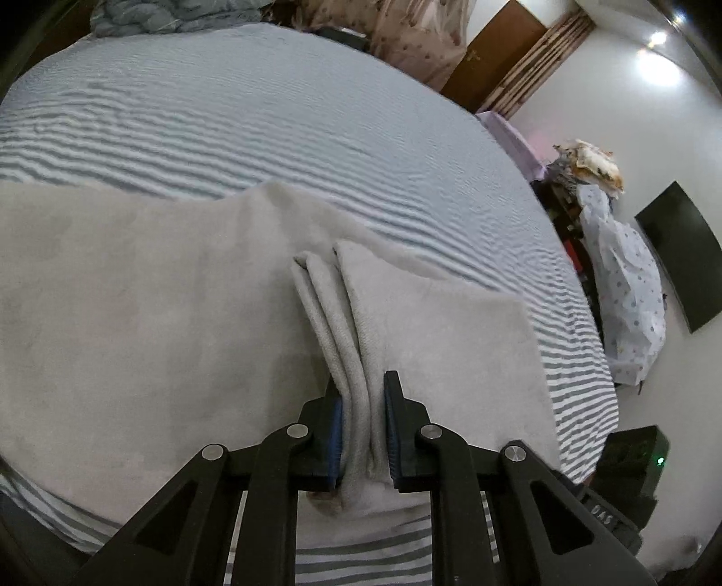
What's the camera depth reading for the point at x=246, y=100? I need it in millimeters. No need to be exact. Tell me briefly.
Close to 273 mm.

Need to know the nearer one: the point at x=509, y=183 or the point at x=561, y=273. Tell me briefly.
The point at x=561, y=273, I think.

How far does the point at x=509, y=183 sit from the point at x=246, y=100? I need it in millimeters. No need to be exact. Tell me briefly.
Close to 728 mm.

